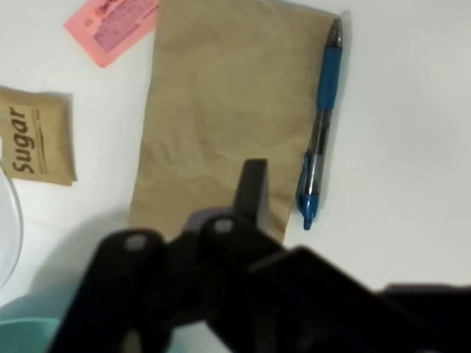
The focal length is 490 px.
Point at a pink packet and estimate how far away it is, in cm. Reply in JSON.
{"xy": [117, 17], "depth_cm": 28.6}
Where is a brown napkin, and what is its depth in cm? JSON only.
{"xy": [229, 81], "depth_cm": 29.4}
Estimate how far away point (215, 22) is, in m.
0.285
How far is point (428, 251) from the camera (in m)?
0.338
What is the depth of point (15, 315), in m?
0.289
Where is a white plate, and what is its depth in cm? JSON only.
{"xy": [3, 227], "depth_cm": 33.4}
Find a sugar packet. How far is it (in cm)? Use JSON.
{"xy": [37, 137], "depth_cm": 30.6}
